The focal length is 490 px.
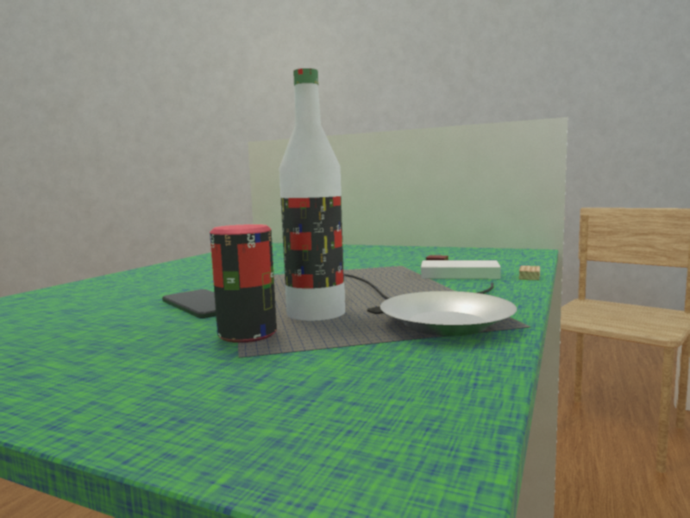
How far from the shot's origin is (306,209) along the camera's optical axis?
58.7 centimetres

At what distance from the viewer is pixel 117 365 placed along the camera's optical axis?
47.7 cm

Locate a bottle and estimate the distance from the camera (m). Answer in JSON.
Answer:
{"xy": [311, 211], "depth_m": 0.587}

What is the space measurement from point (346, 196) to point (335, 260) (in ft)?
2.433

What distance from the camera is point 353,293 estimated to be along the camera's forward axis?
745 millimetres

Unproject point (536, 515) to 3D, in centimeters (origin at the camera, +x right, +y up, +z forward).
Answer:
(48.2, -64.8, 124.8)

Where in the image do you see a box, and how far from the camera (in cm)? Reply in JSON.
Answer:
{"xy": [460, 269], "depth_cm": 82.8}

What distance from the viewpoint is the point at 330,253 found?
1.976 ft

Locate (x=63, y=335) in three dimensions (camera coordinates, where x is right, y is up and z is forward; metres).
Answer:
(-0.332, -0.090, 0.583)

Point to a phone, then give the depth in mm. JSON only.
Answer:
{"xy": [193, 302], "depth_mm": 687}

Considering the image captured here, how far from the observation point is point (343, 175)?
1324 mm

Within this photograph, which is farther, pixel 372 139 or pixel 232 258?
pixel 372 139

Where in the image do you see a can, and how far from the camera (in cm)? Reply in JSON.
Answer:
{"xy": [243, 282], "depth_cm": 51.6}

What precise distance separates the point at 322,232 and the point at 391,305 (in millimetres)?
121

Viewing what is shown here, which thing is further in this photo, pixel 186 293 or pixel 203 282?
pixel 203 282

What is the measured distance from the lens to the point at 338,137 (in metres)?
1.313

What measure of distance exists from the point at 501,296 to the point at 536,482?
77.6 cm

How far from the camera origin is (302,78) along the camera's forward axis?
58.6 cm

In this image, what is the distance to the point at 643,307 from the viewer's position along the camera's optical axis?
1951 millimetres

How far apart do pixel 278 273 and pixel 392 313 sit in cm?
42.1

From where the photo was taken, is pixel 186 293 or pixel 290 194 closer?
pixel 290 194
